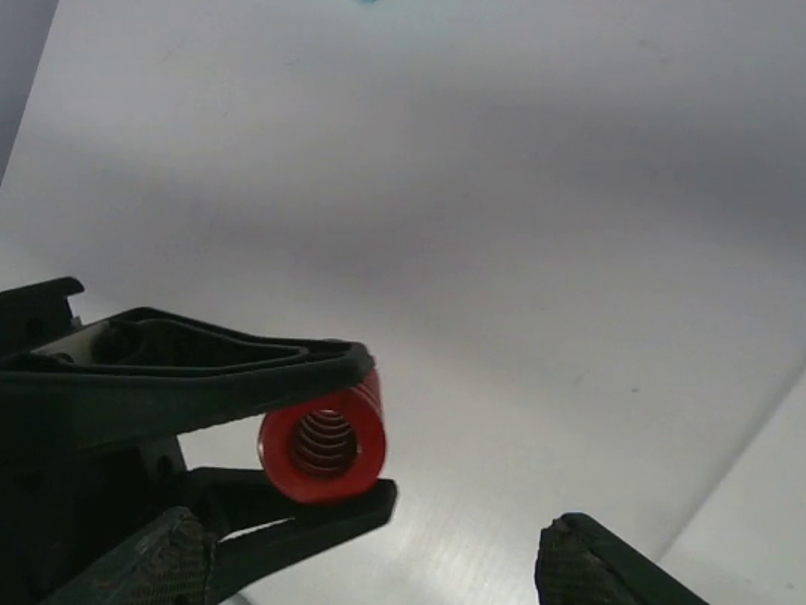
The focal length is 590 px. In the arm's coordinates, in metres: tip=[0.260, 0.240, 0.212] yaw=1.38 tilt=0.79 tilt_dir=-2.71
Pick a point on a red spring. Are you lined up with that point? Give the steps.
Red spring: pixel (322, 447)
Spot straight below the gripper: (590, 472)
Gap right in the picture ≈ -0.029 m
Gap up in the picture ≈ 0.015 m
Picture right, in the arm's axes = (cos(yaw), sin(yaw)) = (cos(1.38), sin(1.38)) = (0.190, 0.982)
Picture up, in the arm's axes = (-sin(yaw), cos(yaw)) = (-0.982, 0.190)
Move = gap right · picture right + gap up · picture up = -0.029 · (0.190, 0.982) + 0.015 · (-0.982, 0.190) = (-0.020, -0.026) m
New position = tip + move = (0.260, 0.240) + (-0.020, -0.026) = (0.240, 0.214) m
Distance to move = √((-0.020)² + (-0.026)²) = 0.033 m
Lined up (within 0.02 m)? 0.033 ≥ 0.02, so no
